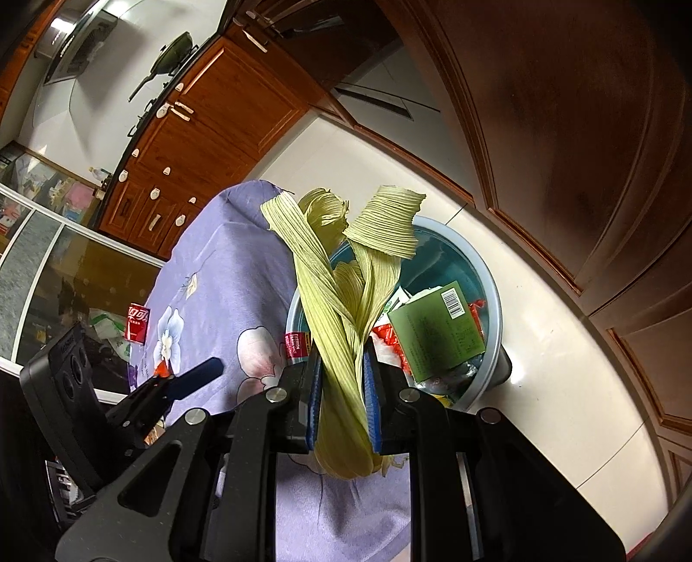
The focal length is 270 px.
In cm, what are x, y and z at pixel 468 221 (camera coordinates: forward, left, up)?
(66.0, -34.5, 15.6)

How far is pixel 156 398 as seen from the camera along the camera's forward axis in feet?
0.505

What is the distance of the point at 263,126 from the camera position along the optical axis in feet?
3.901

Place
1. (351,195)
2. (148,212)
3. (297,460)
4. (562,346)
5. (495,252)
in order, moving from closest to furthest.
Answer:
(297,460)
(562,346)
(495,252)
(351,195)
(148,212)

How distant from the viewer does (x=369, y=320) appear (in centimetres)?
10.4

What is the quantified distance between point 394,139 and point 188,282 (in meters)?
0.668

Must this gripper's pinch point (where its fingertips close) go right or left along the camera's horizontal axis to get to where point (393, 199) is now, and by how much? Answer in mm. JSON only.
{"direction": "right", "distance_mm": 18}

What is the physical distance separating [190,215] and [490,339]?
61.63 inches

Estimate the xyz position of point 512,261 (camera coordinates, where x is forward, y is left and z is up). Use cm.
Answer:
(56.2, -42.0, 4.3)

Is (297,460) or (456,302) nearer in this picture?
(297,460)

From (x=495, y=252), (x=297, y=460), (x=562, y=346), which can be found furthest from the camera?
(x=495, y=252)

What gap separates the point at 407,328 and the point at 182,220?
147.9cm

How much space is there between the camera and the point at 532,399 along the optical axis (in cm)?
43.9

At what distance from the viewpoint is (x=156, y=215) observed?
3.947ft

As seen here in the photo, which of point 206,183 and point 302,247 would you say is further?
point 206,183

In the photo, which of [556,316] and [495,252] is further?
[495,252]

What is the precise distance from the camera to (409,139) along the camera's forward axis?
60.3 cm

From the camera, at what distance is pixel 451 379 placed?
282mm

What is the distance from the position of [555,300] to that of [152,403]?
2.361ft

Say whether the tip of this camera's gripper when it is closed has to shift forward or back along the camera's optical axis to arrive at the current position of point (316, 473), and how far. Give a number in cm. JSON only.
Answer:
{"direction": "forward", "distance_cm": 5.7}

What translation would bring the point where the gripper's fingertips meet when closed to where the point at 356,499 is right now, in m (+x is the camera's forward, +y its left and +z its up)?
(0.059, -0.012, -0.172)

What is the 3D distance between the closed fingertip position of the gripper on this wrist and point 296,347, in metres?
0.179

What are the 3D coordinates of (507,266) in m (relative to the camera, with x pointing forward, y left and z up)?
(0.567, -0.409, 0.032)

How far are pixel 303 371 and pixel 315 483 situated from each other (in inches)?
6.55

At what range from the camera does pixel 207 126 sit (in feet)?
3.392

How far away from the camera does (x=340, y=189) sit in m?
0.997

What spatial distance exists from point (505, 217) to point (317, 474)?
1.761ft
